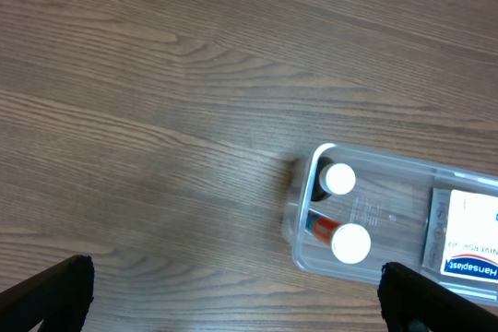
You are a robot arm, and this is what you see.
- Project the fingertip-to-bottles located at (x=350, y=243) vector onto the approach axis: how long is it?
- About 13.0cm.
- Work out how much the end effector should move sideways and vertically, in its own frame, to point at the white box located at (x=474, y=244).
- Move the gripper 30.1cm right and 18.0cm down.
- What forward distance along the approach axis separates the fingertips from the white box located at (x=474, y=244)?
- 22.1cm in the pointing direction.
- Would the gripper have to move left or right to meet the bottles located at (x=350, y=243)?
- Pretty sure it's right.
